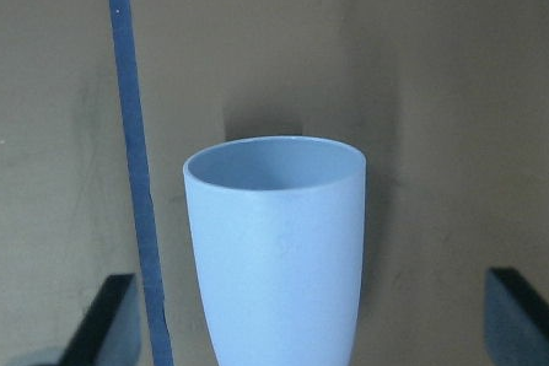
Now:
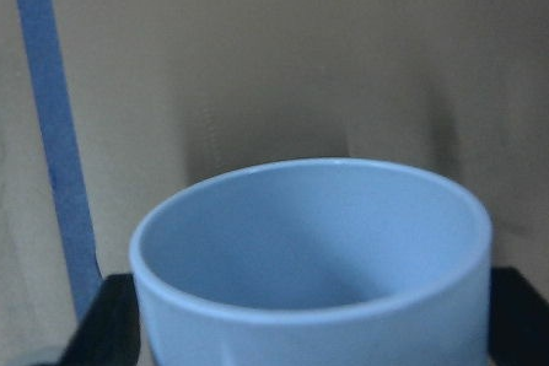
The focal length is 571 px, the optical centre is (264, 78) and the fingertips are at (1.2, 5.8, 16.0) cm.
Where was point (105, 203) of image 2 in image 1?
[157, 157]
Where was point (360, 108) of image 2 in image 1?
[310, 108]
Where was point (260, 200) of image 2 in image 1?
[251, 160]
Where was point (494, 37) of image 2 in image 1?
[389, 69]
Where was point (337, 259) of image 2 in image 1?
[291, 184]
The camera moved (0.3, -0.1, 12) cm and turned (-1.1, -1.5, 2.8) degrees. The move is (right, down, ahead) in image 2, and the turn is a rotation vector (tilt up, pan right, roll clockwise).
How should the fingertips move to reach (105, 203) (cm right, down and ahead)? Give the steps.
In image 1: (157, 157)
Lens distortion: small
Without the rotation = (157, 157) rotated by (1.1, 1.5, -2.8) degrees = (176, 150)
Shift in x = 176 - 105 = 71 px
Pixels from centre = 176 - 264 = -88 px
Depth = (focal length * move right - pixels from centre * move ahead) / shift = (571 * 0.3 - (-88) * 12) / 71 = (171.3 - (-1056)) / 71 = 1227.3 / 71 = 17.3 cm
Right of the camera = (x - centre x) * depth / focal length = (105 - 264) * 17.3 / 571 = -4.8 cm
Down from the camera = (y - centre y) * depth / focal length = (203 - 78) * 17.3 / 571 = 3.8 cm
From the fingertips = (right, down, depth) - fingertips = (-4.8, 3.8, 17.3) - (1.2, 5.8, 16.0) = (-6.0, -2.0, 1.3) cm
Would closing now pinch that exact spot? no
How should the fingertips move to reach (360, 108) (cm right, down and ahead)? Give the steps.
In image 1: (310, 108)
Lens distortion: small
Without the rotation = (310, 108) rotated by (1.1, 1.5, -2.8) degrees = (326, 94)
Shift in x = 326 - 360 = -34 px
Pixels from centre = 326 - 264 = 62 px
Depth = (focal length * move right - pixels from centre * move ahead) / shift = (571 * 0.3 - 62 * 12) / (-34) = (171.3 - 744) / (-34) = -572.7 / (-34) = 16.8 cm
Right of the camera = (x - centre x) * depth / focal length = (360 - 264) * 16.8 / 571 = 2.8 cm
Down from the camera = (y - centre y) * depth / focal length = (108 - 78) * 16.8 / 571 = 0.9 cm
From the fingertips = (right, down, depth) - fingertips = (2.8, 0.9, 16.8) - (1.2, 5.8, 16.0) = (1.6, -4.9, 0.8) cm
Would closing now pinch that exact spot? no
